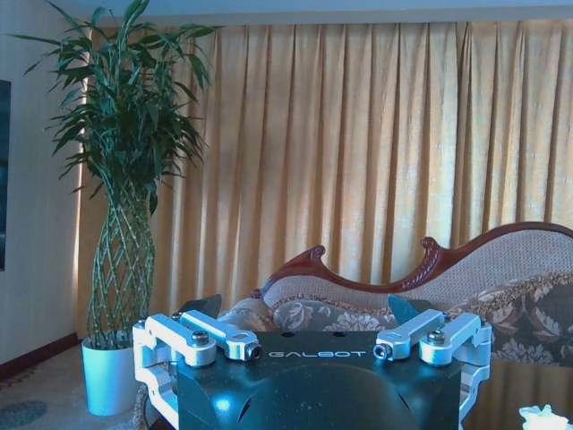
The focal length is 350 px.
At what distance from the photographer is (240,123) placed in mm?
2480

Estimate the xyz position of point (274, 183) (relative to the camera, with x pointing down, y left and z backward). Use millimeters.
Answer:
(-252, 92, -2454)

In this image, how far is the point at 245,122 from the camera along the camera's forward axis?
2475 millimetres

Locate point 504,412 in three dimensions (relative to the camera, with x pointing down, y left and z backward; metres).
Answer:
(0.254, -0.285, -0.459)

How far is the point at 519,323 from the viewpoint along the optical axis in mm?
1449

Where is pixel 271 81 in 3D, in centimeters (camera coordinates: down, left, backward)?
(-95.6, 11.1, -244.6)

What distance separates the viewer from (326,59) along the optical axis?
2.39 metres

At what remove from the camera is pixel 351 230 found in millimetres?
2364

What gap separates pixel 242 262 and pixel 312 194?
0.69 m

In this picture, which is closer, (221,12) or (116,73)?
(116,73)

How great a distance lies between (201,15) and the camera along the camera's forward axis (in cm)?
226.7

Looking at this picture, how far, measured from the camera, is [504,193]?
89.40 inches

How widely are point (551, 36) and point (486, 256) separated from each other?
159.8 cm

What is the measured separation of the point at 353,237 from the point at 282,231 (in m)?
0.49

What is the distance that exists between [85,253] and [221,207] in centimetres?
108.5

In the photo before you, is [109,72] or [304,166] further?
[304,166]

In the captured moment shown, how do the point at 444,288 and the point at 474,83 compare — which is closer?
the point at 444,288

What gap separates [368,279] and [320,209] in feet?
1.87

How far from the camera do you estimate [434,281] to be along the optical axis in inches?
69.62

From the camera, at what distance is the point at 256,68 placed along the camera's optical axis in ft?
8.07

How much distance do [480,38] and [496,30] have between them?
0.11 meters
